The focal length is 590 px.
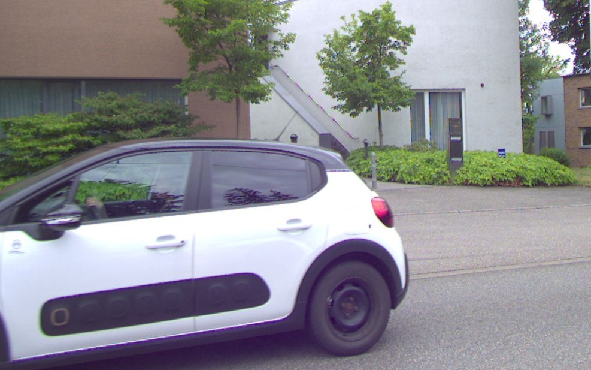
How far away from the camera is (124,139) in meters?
13.1

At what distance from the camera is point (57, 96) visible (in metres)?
15.2

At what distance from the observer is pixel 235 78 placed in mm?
13642

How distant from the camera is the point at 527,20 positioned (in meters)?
42.6

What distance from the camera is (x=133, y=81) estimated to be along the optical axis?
15752mm

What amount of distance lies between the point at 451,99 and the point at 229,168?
760 inches

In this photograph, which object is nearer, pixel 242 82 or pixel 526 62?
pixel 242 82

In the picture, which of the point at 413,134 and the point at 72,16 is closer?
the point at 72,16

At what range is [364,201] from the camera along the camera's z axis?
13.8 ft

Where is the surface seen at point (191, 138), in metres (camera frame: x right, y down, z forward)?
(-2.76, -1.21, 15.84)

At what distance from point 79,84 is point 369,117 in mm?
11084

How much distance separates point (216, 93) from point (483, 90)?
13268 millimetres

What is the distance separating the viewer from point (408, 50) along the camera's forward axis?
22.2 meters

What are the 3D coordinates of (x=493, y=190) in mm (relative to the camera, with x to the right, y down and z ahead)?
(4895, 130, 14423)

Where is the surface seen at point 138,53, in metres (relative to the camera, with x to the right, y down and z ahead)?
(-4.06, -3.26, 15.19)

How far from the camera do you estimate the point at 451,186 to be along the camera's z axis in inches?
584

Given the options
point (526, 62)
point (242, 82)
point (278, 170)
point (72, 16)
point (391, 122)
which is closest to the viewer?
point (278, 170)

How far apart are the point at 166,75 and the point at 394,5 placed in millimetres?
10382

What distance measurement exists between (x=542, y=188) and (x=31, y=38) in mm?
13295

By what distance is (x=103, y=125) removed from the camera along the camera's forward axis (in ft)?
43.5

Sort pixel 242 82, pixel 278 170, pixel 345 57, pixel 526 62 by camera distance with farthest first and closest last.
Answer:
pixel 526 62
pixel 345 57
pixel 242 82
pixel 278 170

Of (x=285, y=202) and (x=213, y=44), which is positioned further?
(x=213, y=44)

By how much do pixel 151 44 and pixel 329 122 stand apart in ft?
33.9
